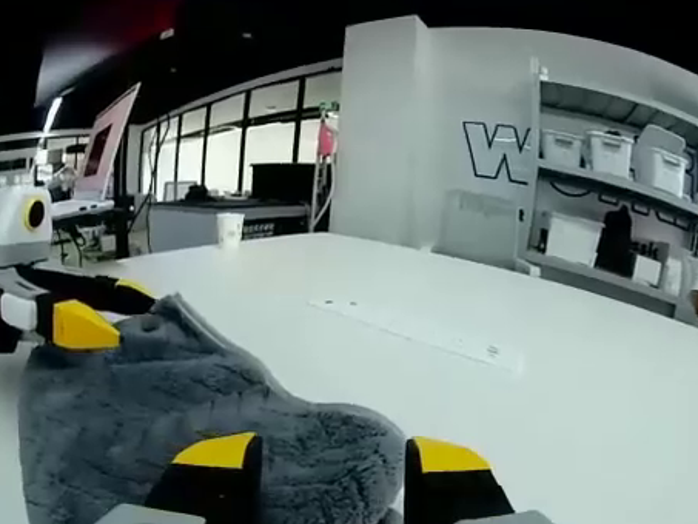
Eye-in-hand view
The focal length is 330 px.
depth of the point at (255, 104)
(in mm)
4114
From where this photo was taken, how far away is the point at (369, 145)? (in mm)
2549
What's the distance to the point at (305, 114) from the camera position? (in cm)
365.7
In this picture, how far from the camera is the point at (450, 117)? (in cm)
239.8
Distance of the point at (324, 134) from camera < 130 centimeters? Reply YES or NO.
NO
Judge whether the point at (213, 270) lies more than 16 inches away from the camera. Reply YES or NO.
YES
